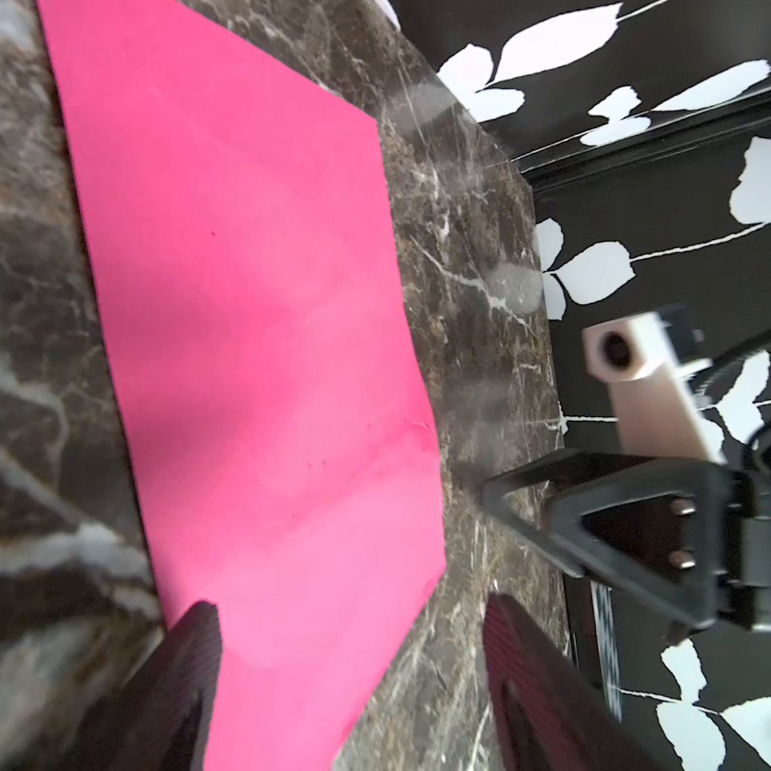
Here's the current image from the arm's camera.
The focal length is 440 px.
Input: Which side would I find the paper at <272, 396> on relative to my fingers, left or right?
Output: left
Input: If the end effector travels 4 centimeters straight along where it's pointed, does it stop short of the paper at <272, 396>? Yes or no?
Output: yes
